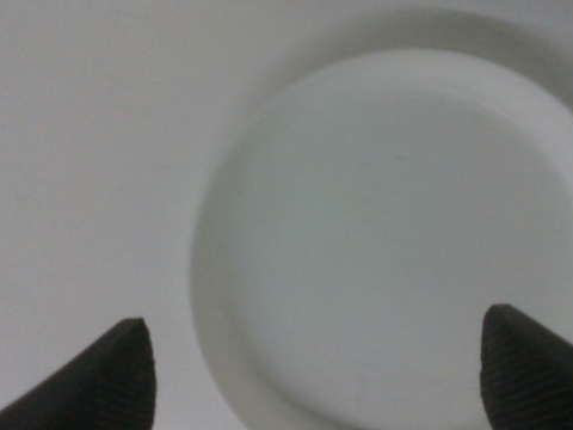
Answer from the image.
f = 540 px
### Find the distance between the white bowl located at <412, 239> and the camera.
23.1 centimetres

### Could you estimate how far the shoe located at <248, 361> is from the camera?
I'd need a view that shows the shoe, and this one doesn't.

